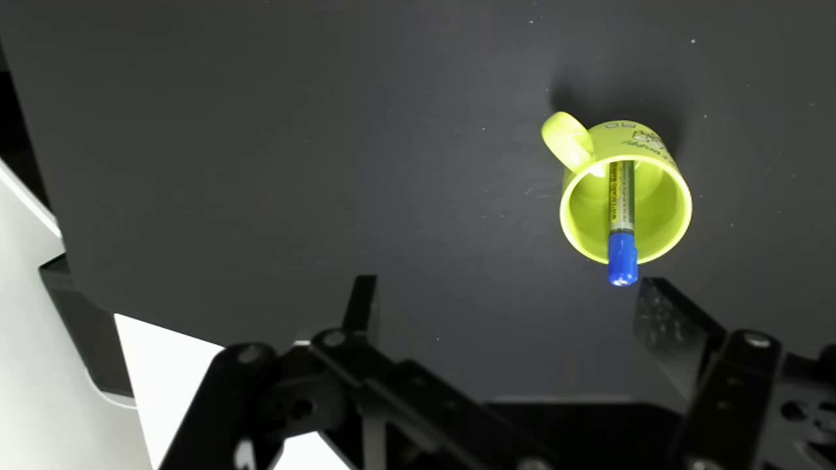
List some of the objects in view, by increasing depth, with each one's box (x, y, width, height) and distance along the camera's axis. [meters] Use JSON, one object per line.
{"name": "blue-capped marker", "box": [607, 161, 31, 126], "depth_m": 0.347}
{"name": "yellow-green mug", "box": [541, 112, 151, 152], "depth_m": 0.381}

